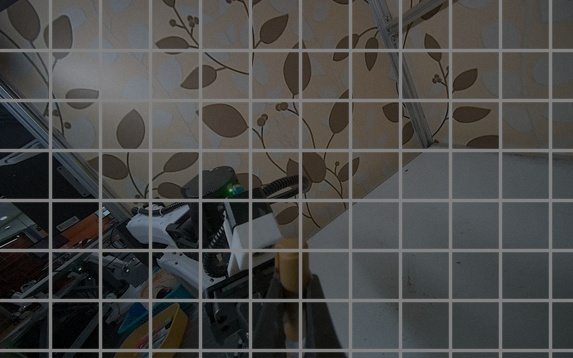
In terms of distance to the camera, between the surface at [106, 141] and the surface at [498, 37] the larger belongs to the surface at [106, 141].
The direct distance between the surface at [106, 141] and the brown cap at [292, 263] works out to 30 inches.
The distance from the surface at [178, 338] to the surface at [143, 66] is 30 inches.
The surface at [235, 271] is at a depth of 7 inches.
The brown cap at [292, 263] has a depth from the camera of 3 inches.
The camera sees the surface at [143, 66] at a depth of 22 inches.
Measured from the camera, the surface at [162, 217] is 14 inches away.
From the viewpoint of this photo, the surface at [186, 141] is 25 inches away.
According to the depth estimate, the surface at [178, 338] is 25 inches from the camera.
